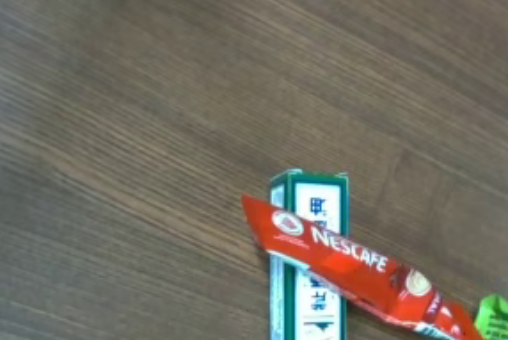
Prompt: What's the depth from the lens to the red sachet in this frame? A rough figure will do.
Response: 0.28 m

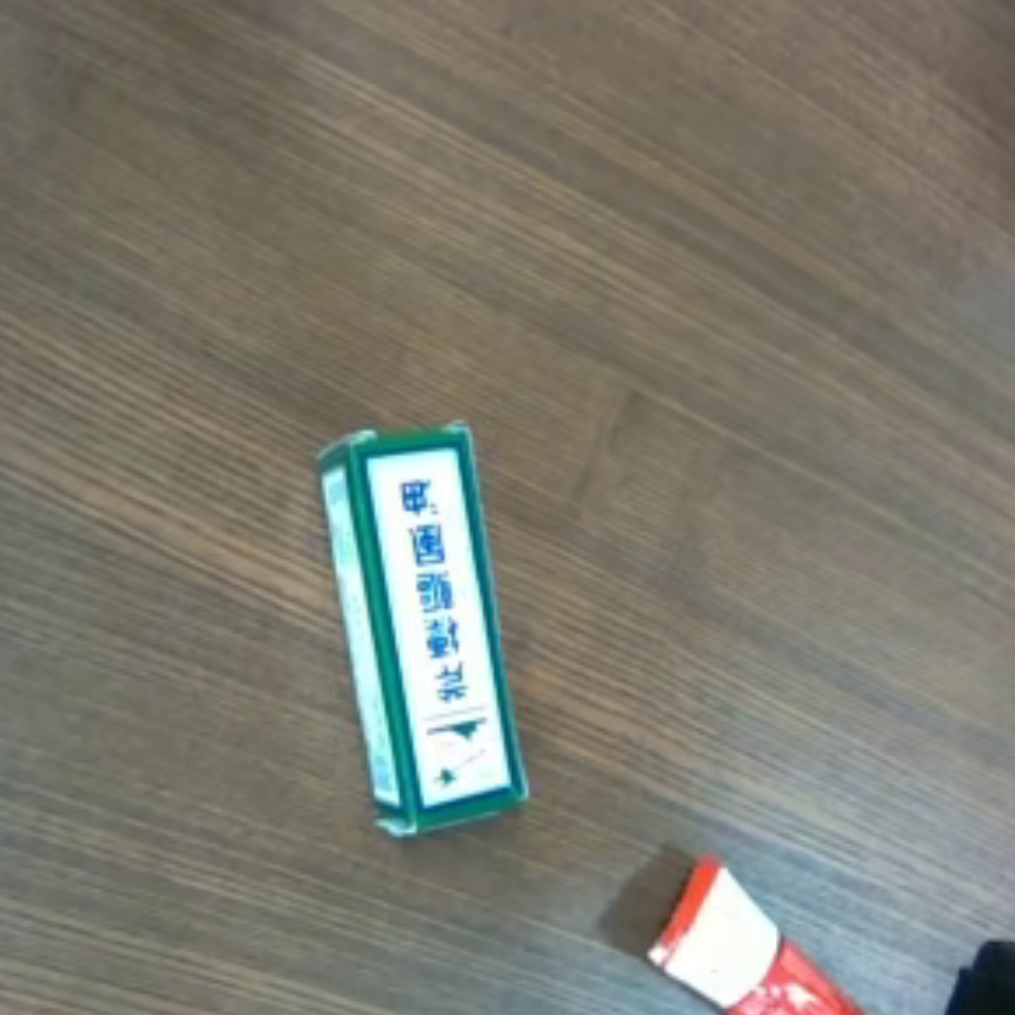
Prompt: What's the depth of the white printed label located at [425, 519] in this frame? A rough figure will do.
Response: 0.27 m

